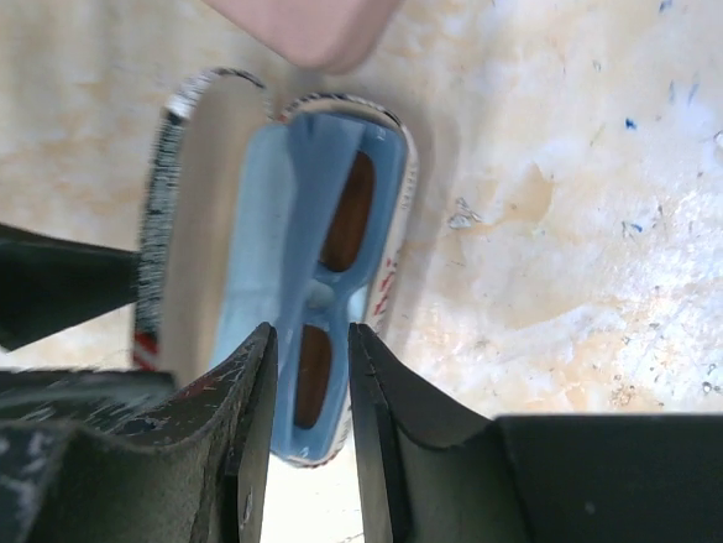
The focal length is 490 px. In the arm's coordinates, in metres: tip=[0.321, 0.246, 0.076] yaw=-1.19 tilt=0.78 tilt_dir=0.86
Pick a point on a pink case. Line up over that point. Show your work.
Pink case: at (323, 15)
Going straight down, the gripper lands at: (364, 298)
Gap right in the picture ≈ -0.012 m
Gap up in the picture ≈ 0.100 m
Picture right, in the arm's axes = (cos(yaw), sin(yaw)) = (cos(-1.19), sin(-1.19)) = (0.372, -0.928)
Picture up, in the arm's axes = (-sin(yaw), cos(yaw)) = (0.928, 0.372)
Move = gap right × picture right + gap up × picture up = -0.012 × (0.372, -0.928) + 0.100 × (0.928, 0.372) = (0.088, 0.048) m
Goal = tip + move = (0.321, 0.246) + (0.088, 0.048) = (0.409, 0.294) m
Distance to move = √(0.088² + 0.048²) = 0.100 m
Lined up already (within 0.02 m)? 0.100 ≥ 0.02, so no
